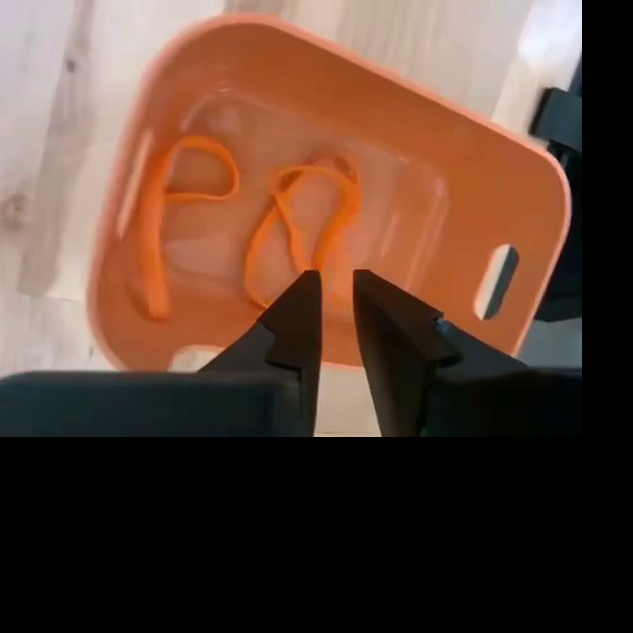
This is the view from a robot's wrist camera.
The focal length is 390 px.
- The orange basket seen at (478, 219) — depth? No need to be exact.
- 17 cm
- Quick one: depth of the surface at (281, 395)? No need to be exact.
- 4 cm
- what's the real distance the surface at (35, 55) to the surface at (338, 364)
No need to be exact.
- 16 cm
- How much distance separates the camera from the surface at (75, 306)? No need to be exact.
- 15 cm
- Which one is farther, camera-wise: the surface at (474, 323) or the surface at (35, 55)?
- The surface at (474, 323)
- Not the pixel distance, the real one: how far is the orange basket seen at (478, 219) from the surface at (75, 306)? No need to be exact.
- 17 cm
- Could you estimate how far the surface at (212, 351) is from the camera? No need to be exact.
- 14 cm
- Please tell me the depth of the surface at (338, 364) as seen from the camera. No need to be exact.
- 15 cm
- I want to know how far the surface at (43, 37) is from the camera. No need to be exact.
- 13 cm
